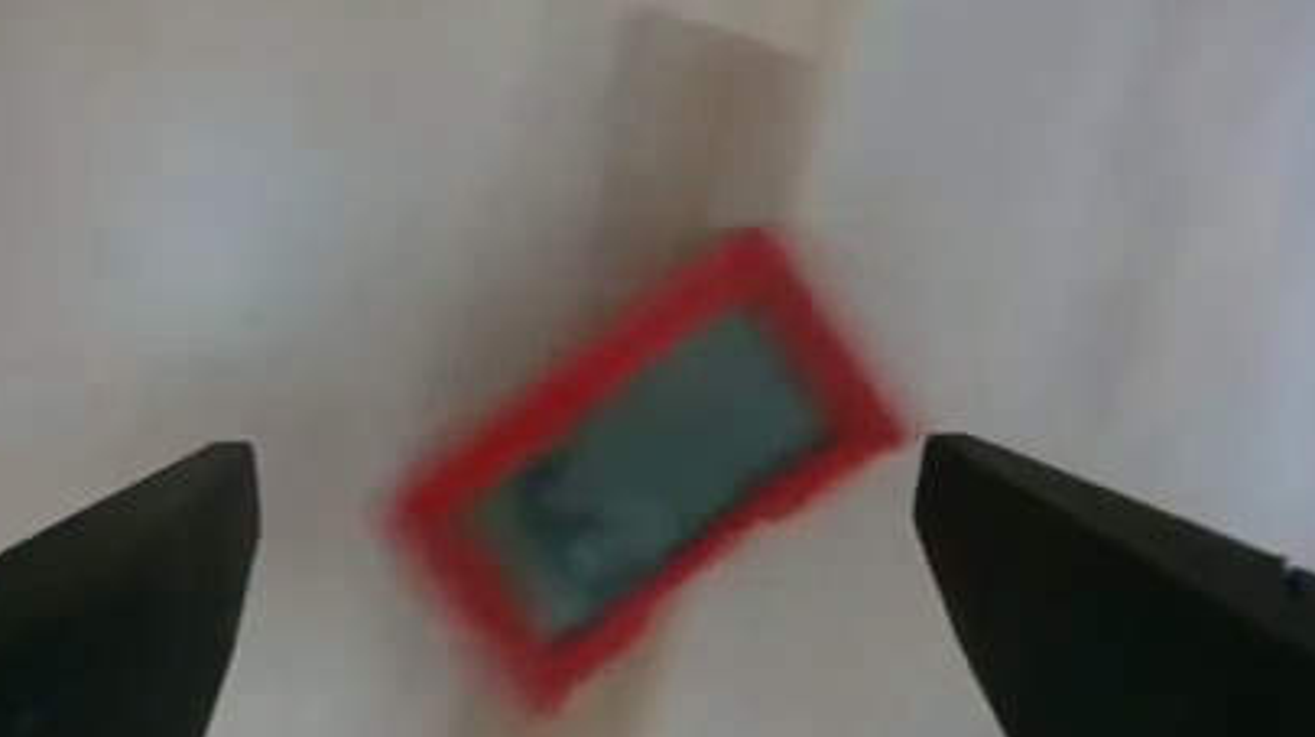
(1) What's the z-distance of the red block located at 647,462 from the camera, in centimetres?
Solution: 14.8 centimetres
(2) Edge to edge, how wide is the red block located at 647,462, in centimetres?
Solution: 3.6 centimetres
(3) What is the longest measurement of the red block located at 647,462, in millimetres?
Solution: 67 millimetres
